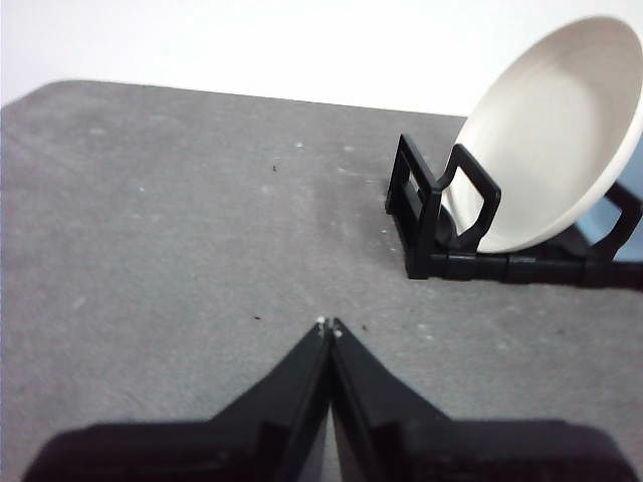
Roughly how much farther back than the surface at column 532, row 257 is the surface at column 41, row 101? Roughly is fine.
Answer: approx. 9 inches
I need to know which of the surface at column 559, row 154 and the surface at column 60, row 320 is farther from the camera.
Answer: the surface at column 559, row 154
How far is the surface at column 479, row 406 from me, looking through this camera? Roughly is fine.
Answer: approx. 10 inches
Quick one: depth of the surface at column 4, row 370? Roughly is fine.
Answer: approx. 10 inches
